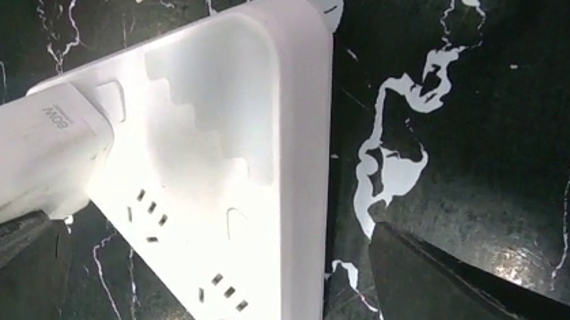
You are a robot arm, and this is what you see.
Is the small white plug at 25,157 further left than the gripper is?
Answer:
Yep
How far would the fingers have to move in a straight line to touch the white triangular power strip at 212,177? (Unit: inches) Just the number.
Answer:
1.0
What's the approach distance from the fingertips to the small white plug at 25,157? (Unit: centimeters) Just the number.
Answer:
2.9
